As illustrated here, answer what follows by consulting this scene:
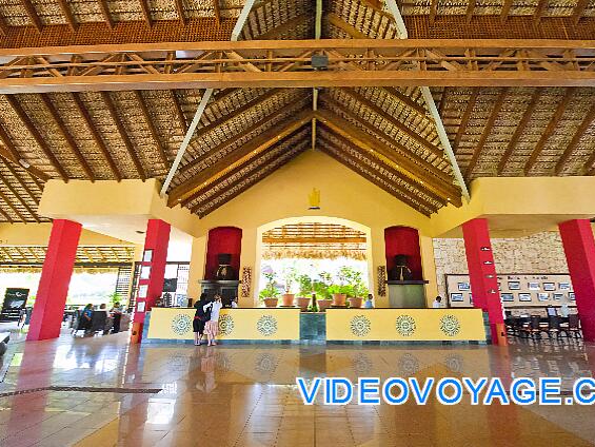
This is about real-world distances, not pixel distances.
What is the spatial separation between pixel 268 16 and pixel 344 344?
813cm

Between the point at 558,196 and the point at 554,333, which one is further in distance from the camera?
the point at 554,333

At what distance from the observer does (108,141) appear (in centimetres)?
851

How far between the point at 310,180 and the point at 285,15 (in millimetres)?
6306

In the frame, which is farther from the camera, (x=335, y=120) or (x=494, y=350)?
(x=335, y=120)

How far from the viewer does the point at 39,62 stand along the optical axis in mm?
5806

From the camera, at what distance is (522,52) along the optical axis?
5266 mm

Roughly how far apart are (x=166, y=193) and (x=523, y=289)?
13.3 metres

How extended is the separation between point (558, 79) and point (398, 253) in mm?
8719

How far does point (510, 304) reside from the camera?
11.8m

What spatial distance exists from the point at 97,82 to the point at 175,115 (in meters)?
2.49

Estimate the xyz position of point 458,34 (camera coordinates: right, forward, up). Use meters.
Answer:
(2.83, 5.45, 3.31)

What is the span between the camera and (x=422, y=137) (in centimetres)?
864

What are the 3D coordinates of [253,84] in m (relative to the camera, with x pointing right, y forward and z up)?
(-0.75, 5.56, 2.40)

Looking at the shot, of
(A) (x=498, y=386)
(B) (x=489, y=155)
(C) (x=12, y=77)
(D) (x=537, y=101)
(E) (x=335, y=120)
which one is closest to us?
(A) (x=498, y=386)

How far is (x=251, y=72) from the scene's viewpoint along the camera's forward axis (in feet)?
18.0

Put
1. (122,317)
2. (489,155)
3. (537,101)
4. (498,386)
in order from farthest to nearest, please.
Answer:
(122,317) → (489,155) → (537,101) → (498,386)

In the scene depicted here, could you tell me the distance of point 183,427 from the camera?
287 centimetres

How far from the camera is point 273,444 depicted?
2539 millimetres

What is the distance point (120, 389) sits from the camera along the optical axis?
4.16 meters

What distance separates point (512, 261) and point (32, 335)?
52.8 feet

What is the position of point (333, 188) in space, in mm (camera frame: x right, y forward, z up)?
(1465, 12750, 1421)

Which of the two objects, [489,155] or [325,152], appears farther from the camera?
[325,152]
